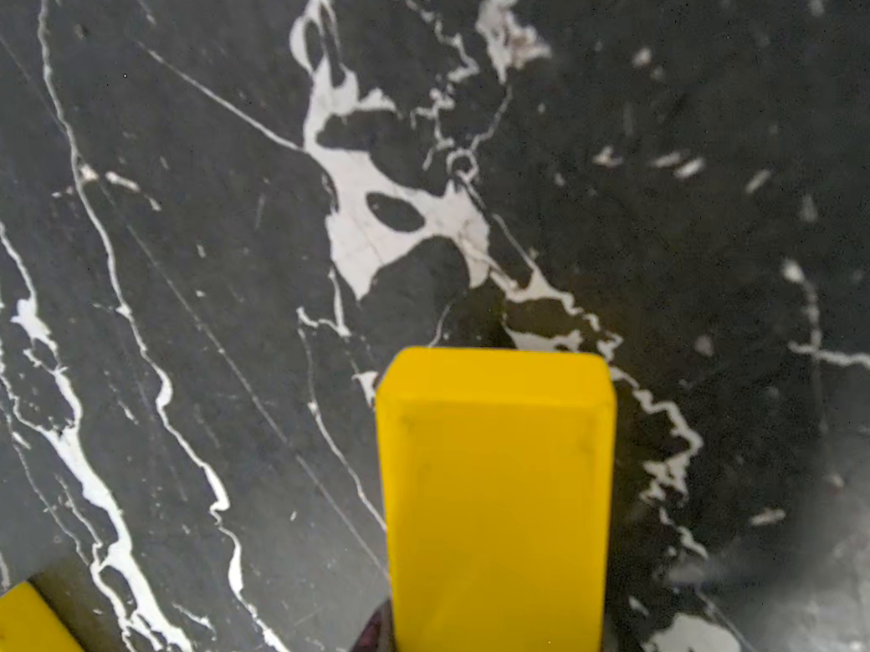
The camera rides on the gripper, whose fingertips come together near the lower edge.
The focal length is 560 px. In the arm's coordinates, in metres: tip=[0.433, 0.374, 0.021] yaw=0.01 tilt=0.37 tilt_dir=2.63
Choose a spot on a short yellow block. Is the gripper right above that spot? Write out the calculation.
Short yellow block: at (494, 499)
Where the gripper would land: (503, 632)
Error right in the picture ≈ 0.004 m
Error up in the picture ≈ 0.036 m
Picture right, in the arm's axes = (cos(yaw), sin(yaw)) = (cos(0.01), sin(0.01)) = (1.000, 0.010)
Picture up, in the arm's axes = (-sin(yaw), cos(yaw)) = (-0.010, 1.000)
Move = error right × picture right + error up × picture up = 0.004 × (1.000, 0.010) + 0.036 × (-0.010, 1.000) = (0.004, 0.036) m
New position = tip + move = (0.433, 0.374) + (0.004, 0.036) = (0.437, 0.410) m
Length of the move = √(0.004² + 0.036²) = 0.036 m
Lined up (within 0.02 m)? 0.036 ≥ 0.02, so no
